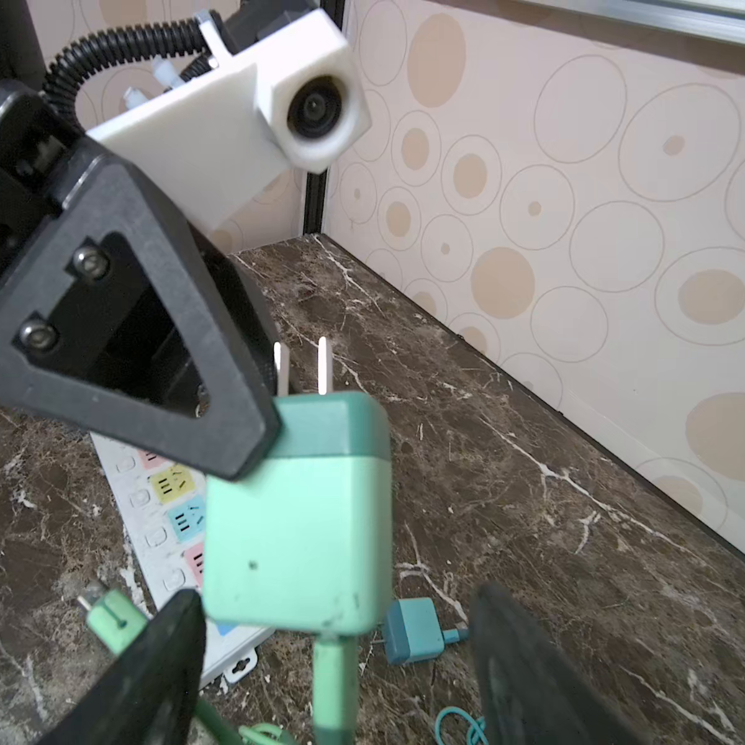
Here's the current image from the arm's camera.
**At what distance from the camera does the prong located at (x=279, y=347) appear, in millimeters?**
Approx. 133 mm.

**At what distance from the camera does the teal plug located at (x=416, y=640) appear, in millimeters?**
Approx. 345 mm.

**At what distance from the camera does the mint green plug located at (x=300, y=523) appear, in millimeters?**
Approx. 88 mm.

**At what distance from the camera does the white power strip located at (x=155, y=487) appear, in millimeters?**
Approx. 400 mm.

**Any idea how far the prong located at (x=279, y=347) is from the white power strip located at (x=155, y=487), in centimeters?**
Approx. 32.9 cm.

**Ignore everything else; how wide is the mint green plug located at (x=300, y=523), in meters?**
Approx. 0.040 m.

